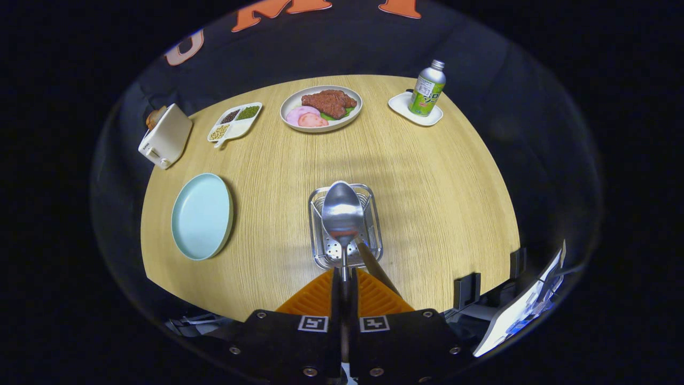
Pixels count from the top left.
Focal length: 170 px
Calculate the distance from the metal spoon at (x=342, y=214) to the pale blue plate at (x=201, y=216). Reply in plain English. Somewhere around 34.3 cm.
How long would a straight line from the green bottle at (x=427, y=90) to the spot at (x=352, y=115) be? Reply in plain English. ~19.2 cm
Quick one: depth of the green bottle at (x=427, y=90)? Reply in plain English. Close to 28.4 cm.
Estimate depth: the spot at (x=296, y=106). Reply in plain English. 39.7 cm, roughly.
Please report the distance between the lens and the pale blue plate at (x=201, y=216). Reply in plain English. That's 28.7 cm.
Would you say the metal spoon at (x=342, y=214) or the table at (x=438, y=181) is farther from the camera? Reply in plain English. It's the table.
